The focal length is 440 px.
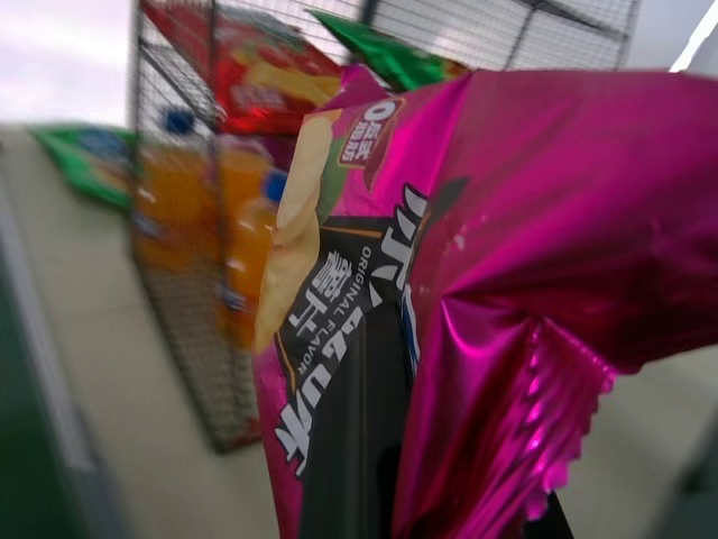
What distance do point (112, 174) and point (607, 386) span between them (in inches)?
20.75

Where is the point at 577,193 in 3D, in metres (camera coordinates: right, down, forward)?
(0.034, -0.012, 0.068)

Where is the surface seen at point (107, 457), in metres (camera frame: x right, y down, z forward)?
(-0.154, 0.114, 0.271)

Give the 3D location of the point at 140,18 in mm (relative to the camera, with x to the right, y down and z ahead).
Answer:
(-156, -185, 316)

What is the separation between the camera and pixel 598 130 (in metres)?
0.071

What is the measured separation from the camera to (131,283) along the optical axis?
39.7 cm

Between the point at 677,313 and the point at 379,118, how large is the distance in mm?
85

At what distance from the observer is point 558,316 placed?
0.221 feet

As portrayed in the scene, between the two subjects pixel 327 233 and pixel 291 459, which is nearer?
pixel 291 459

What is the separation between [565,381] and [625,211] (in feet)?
0.085

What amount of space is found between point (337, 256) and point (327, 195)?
0.023 meters

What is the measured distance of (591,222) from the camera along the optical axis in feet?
0.213

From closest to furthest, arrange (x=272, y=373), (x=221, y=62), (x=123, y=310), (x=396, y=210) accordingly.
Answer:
(x=396, y=210) < (x=272, y=373) < (x=221, y=62) < (x=123, y=310)

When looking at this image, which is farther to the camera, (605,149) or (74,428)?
(74,428)

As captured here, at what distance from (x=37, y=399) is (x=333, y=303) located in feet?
0.904

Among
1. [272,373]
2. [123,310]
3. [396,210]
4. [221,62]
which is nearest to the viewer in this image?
[396,210]

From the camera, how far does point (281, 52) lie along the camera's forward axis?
10.62 inches

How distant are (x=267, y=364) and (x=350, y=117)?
8.0cm

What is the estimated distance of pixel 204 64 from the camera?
25.5 centimetres

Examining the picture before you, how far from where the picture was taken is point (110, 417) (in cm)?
29.3

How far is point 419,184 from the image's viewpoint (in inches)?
3.86

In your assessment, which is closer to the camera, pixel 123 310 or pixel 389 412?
pixel 389 412

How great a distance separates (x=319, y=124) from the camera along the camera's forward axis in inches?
6.04
